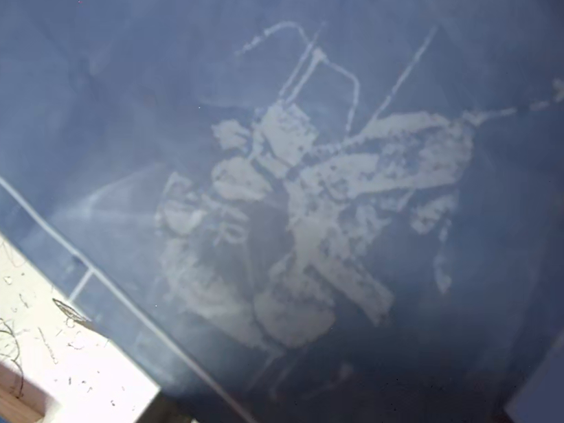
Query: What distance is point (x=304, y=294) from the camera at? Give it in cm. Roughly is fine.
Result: 8
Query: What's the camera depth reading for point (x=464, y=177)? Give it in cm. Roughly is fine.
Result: 7
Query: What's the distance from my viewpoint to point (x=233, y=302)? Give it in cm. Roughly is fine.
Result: 8
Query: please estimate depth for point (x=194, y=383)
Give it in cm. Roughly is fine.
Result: 8
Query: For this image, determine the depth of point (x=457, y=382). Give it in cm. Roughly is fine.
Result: 7
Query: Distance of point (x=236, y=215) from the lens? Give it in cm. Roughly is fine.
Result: 8
